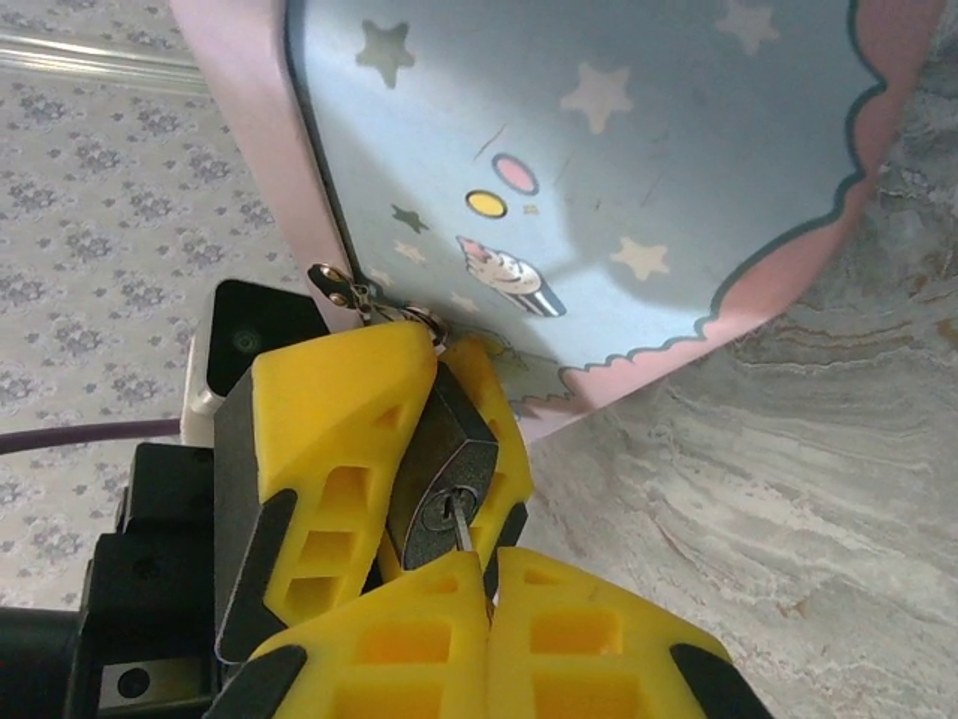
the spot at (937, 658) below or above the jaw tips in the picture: below
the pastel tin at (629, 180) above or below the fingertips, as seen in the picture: above
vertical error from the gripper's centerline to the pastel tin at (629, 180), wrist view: 0.06 m up
